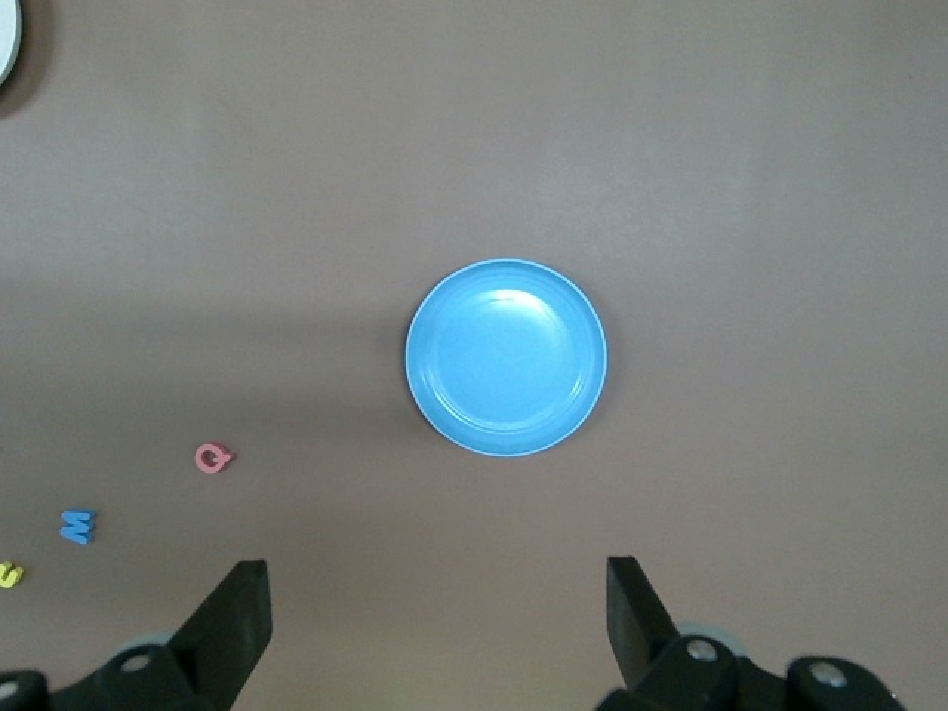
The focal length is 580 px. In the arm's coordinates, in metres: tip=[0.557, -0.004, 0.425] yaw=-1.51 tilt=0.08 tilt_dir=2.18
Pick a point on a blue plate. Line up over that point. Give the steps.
Blue plate: pixel (505, 351)
Where the gripper would land: (490, 351)
Gap right in the picture ~ 0.015 m
Gap up in the picture ~ 0.000 m
Picture right, in the arm's axes = (cos(yaw), sin(yaw)) = (cos(-1.51), sin(-1.51)) = (0.061, -0.998)
Picture up, in the arm's axes = (-sin(yaw), cos(yaw)) = (0.998, 0.061)
Move = gap right * picture right + gap up * picture up = 0.015 * (0.061, -0.998) + 0.000 * (0.998, 0.061) = (0.001, -0.015) m
Target = tip + move = (0.557, -0.004) + (0.001, -0.015) = (0.558, -0.019) m
Distance to move = sqrt(0.001**2 + (-0.015)**2) = 0.015 m
Lined up to begin with (within 0.02 m)? 0.015 < 0.02, so yes
